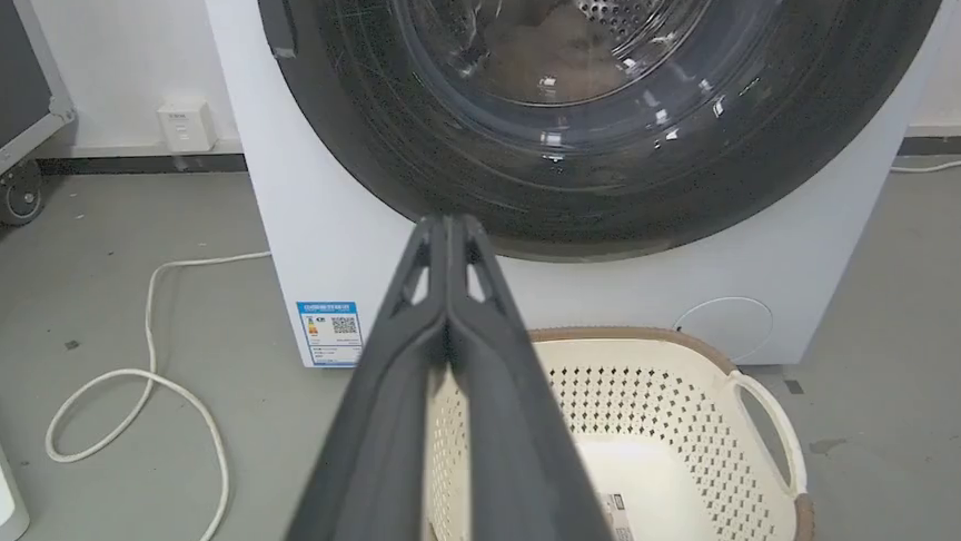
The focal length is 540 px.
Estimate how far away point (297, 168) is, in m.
0.522
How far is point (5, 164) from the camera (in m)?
0.945
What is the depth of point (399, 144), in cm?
47.4
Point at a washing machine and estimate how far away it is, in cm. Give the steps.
Position in the image: (578, 18)
Edge pixels: (228, 88), (920, 88)
Apparent size = 920 - 228 = 692 px
Actual size: about 60.1 cm
Depth = focal length * actual size / apparent size = 540 * 60.1 / 692 = 46.9 cm
